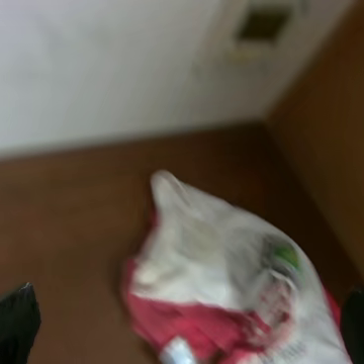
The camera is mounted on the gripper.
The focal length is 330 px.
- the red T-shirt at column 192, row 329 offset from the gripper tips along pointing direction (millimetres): 203
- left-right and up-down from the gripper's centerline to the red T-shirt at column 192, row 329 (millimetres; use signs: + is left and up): (-3, -243)
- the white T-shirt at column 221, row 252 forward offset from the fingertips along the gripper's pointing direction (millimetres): 277
